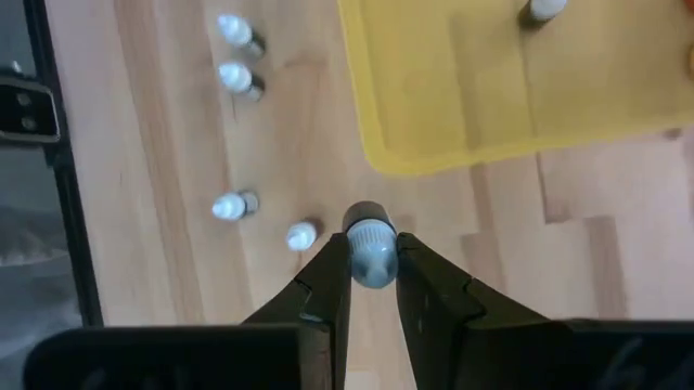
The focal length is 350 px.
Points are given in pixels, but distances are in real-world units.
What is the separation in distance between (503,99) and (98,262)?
350mm

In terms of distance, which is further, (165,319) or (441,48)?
(165,319)

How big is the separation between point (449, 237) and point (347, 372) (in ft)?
0.426

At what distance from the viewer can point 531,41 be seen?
235 millimetres

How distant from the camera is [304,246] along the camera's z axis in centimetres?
23.0

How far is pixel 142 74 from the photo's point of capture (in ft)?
0.933

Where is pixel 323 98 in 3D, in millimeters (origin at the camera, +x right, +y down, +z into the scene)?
(-15, -71, 261)

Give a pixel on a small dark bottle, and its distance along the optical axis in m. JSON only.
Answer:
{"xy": [371, 248], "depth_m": 0.100}

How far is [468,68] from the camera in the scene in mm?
243

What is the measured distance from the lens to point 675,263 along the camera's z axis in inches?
9.02

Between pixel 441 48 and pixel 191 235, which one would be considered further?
pixel 191 235

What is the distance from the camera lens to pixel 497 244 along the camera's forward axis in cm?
24.7

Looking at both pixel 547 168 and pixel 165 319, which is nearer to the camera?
pixel 547 168

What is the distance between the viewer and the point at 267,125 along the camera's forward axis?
27.0 centimetres

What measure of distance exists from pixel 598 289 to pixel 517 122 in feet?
0.415

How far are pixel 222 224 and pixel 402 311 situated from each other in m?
0.215

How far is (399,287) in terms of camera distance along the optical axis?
0.101 meters

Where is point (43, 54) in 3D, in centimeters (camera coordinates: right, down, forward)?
(-25.5, -11.8, 29.7)
